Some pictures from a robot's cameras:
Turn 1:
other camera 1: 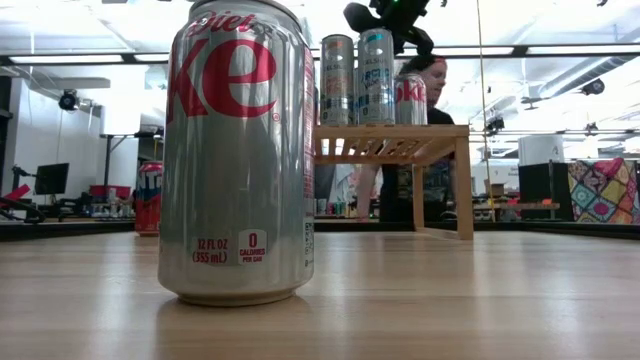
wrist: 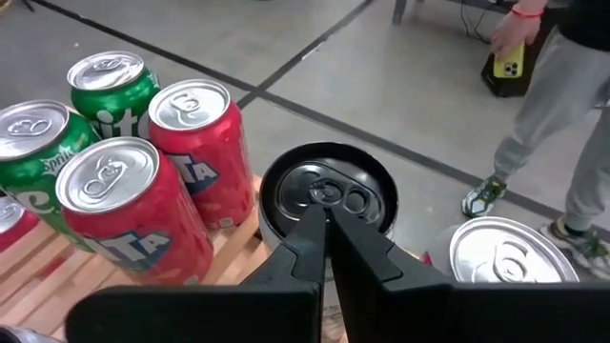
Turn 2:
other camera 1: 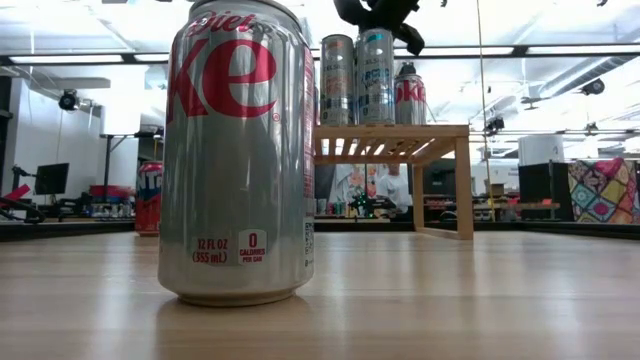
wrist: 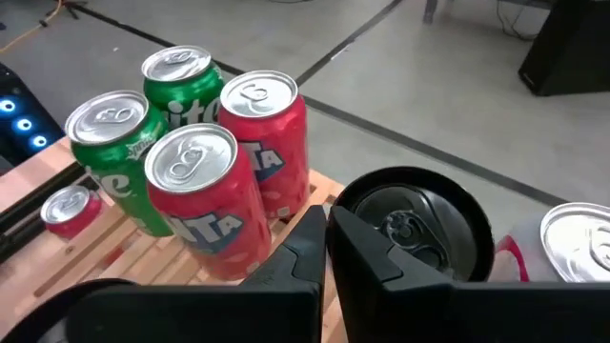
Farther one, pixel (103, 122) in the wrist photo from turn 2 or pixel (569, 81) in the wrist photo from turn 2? pixel (569, 81) in the wrist photo from turn 2
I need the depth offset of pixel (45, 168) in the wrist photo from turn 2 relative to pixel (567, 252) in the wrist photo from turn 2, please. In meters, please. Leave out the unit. 0.45
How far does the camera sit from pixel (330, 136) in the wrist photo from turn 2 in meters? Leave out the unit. 1.81
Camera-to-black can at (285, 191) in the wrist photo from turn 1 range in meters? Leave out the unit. 0.13
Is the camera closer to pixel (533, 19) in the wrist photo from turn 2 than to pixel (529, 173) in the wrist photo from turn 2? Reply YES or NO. NO
